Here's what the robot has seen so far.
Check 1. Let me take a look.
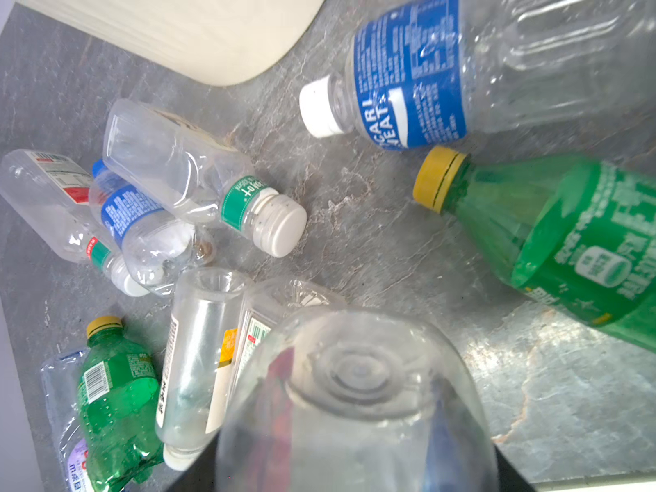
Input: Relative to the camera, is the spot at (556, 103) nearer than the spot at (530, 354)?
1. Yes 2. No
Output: 1
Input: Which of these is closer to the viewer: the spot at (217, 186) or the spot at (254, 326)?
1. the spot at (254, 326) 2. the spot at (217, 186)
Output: 1
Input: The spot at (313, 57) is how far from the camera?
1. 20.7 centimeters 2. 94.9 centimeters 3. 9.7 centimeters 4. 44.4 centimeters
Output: 1
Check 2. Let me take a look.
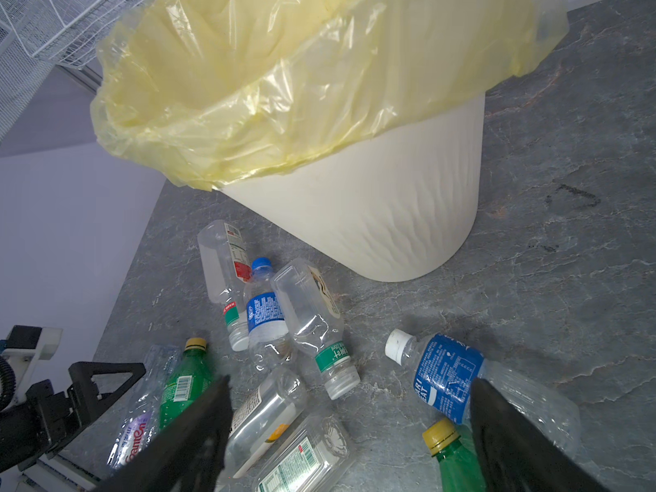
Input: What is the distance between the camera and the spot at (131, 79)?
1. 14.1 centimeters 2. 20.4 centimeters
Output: 2
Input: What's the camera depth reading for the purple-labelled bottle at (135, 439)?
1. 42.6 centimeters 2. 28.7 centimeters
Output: 1
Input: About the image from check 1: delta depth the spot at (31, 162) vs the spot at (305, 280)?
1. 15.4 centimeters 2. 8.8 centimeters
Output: 2
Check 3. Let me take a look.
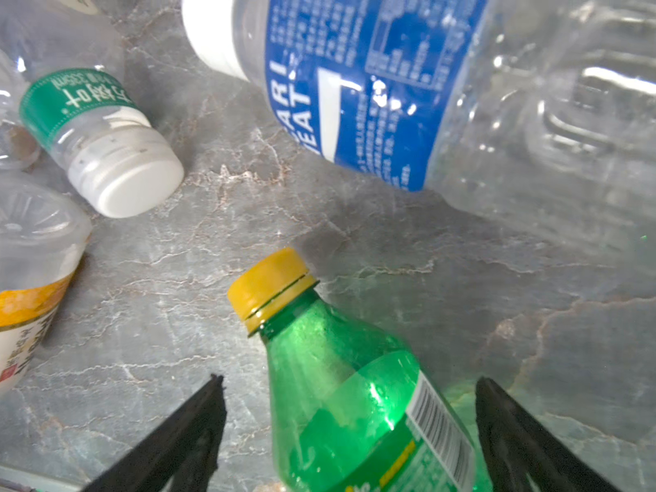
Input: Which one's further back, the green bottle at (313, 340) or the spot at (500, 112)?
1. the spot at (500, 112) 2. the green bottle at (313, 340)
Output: 2
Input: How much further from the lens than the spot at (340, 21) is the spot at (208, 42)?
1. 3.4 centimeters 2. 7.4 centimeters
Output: 1
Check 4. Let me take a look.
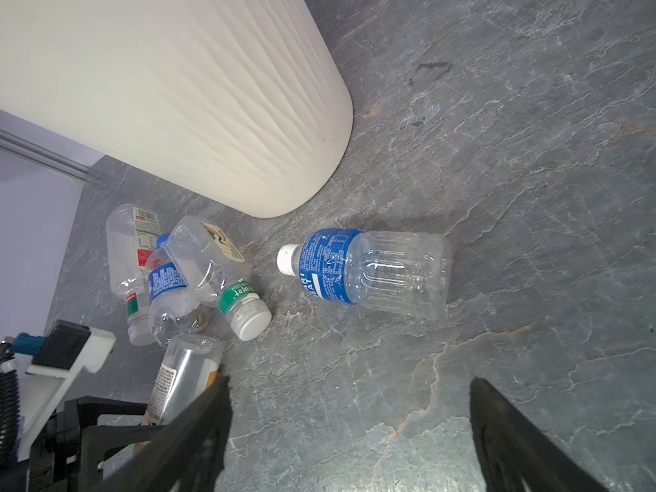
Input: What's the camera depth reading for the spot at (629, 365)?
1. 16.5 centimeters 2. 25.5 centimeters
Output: 1
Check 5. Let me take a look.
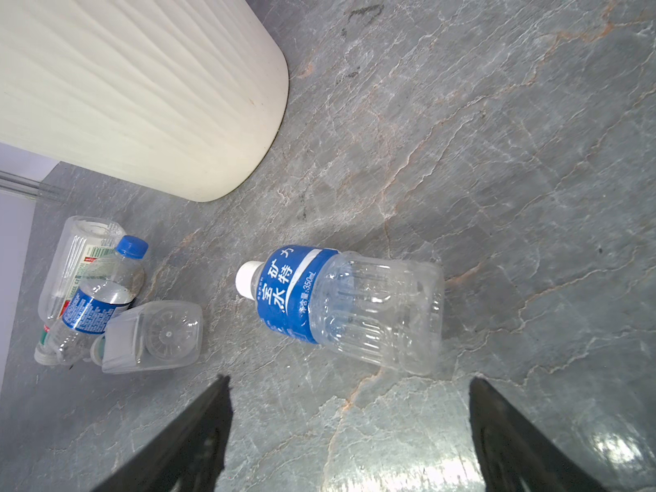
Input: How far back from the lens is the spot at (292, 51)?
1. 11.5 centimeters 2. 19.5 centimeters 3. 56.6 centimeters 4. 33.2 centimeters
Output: 4
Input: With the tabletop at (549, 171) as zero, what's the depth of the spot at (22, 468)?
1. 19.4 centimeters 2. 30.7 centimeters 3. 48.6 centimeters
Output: 2
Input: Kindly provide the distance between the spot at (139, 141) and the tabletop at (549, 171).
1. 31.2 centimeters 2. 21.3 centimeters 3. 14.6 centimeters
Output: 1
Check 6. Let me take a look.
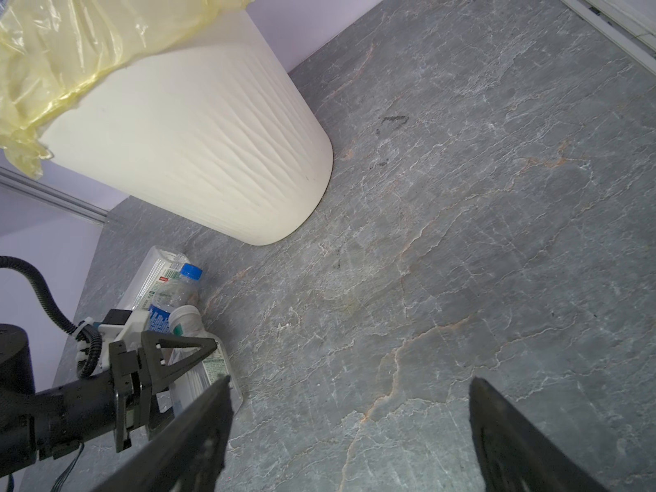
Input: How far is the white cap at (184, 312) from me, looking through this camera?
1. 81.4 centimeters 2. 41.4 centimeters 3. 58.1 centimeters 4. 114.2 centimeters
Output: 2
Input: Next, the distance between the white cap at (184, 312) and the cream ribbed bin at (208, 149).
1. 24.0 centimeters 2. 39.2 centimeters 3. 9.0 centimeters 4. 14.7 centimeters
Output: 1
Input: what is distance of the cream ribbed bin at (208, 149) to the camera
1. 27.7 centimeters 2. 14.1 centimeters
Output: 1
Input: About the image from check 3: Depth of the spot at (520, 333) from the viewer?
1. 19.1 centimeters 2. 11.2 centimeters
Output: 2
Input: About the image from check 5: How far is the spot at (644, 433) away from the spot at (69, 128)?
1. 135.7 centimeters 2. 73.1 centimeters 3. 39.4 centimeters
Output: 3
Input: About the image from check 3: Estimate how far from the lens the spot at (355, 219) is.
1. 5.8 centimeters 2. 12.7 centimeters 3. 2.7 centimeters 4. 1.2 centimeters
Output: 2
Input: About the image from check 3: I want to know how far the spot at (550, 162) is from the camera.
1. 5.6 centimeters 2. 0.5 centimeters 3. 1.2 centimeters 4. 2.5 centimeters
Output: 1
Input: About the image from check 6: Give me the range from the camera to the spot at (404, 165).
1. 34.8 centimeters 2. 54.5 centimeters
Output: 1
